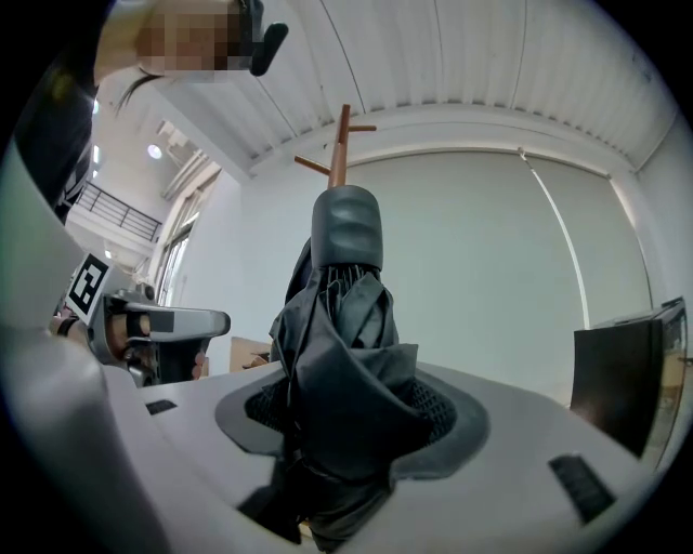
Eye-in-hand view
[request] depth from camera for the surface at (x=251, y=143)
Use centimetres.
[reply] Maybe 148.1 cm.
[request] closer to camera: the surface at (x=236, y=319) or the surface at (x=261, y=203)?
[reply] The surface at (x=236, y=319) is nearer.
[request] Give me the difference in range between the surface at (x=444, y=171) and the surface at (x=466, y=319), the first being farther. Use centimetres.
[reply] Just about 30.3 cm.
